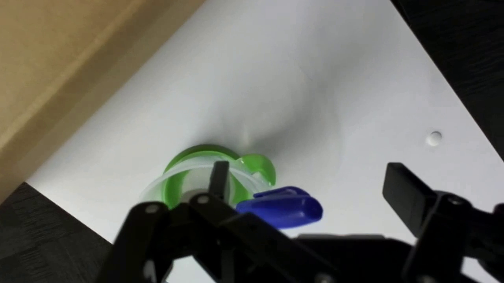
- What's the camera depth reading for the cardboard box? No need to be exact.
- Close to 126 millimeters.
